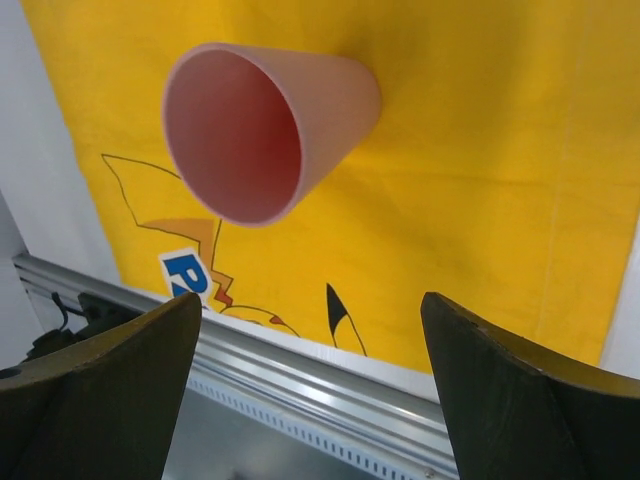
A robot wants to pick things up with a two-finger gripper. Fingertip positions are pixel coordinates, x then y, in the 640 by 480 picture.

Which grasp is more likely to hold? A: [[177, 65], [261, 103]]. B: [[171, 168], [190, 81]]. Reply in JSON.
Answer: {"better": "A", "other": "finger_hits_object"}

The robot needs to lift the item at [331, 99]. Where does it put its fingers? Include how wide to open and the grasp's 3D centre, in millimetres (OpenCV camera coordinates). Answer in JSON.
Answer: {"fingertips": [[288, 219], [317, 52]], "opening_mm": 90, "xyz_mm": [-9, -49, 200]}

